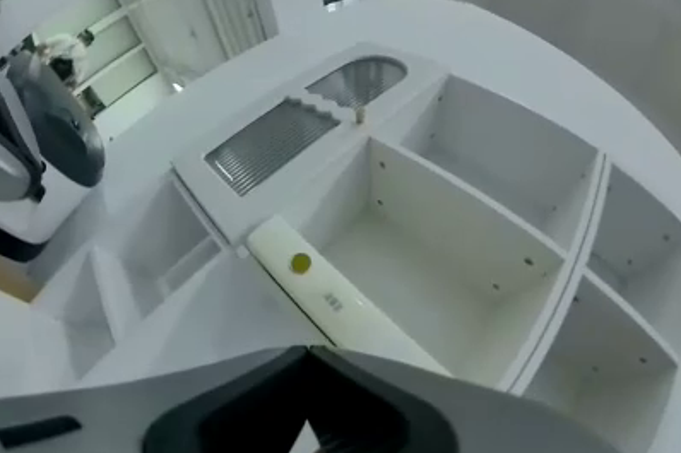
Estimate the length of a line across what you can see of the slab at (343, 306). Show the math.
True size ≈ 6.2 cm
Edge pixels: (322, 330), (359, 290)
Size in pixels = sqrt((359 - 322)^2 + (330 - 290)^2) = 54 px
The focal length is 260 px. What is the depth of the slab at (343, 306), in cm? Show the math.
Distance from the camera = focal length * true size / size in pixels = 260 * 6.2 / 54 = 29.9 cm
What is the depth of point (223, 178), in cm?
46.6
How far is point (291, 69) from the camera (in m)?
1.219
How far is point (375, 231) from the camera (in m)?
0.612
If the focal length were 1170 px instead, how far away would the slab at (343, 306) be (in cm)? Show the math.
Distance from the camera = focal length * true size / size in pixels = 1170 * 6.2 / 54 = 134.3 cm
